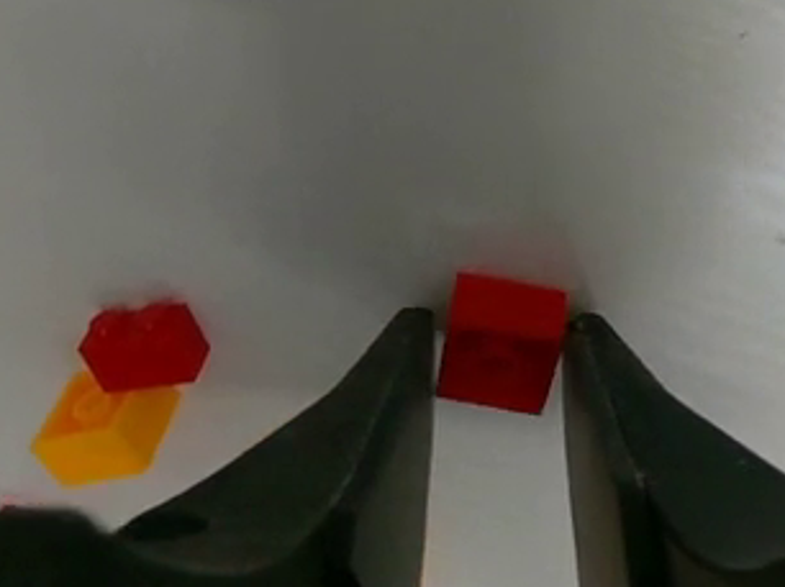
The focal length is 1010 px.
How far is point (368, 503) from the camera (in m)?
0.082
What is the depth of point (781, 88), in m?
0.124
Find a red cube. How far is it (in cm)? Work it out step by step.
Location: (506, 326)
Edges: (447, 333), (558, 354)
Size in the image = sqrt((558 - 447)^2 + (354 - 333)^2) = 113 px
True size ≈ 1.6 cm
Distance = focal length * true size / size in the image = 1010 * 1.6 / 113 = 14.3 cm
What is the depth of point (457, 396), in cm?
14.7
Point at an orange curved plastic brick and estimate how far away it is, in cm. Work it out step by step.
Location: (96, 437)
Edges: (55, 406), (155, 453)
Size in the image = sqrt((155 - 55)^2 + (453 - 406)^2) = 110 px
True size ≈ 1.8 cm
Distance = focal length * true size / size in the image = 1010 * 1.8 / 110 = 16.5 cm
